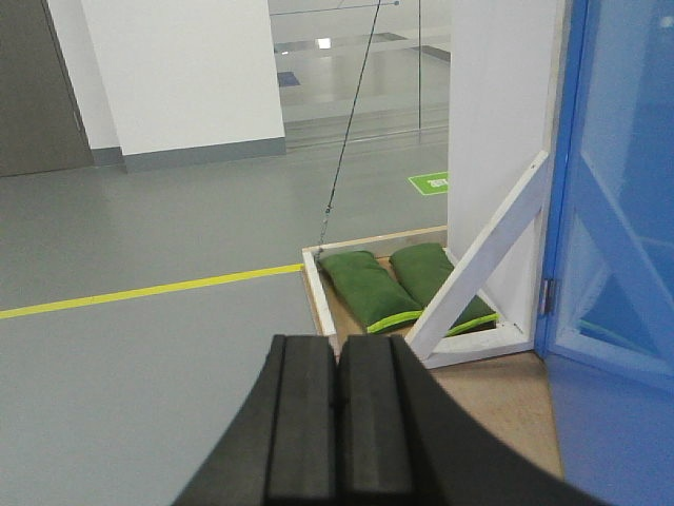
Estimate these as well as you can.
Tell me which of the low wooden platform near (x=495, y=389) and the spot at (x=571, y=110) is more distant from the lens.
The low wooden platform near (x=495, y=389).
Which object lies further away from the lens, the spot at (x=530, y=438) or the spot at (x=156, y=385)?
The spot at (x=156, y=385).
Of the two, the spot at (x=620, y=460) and the white wall panel near (x=495, y=128), which one is farther back?
The white wall panel near (x=495, y=128).
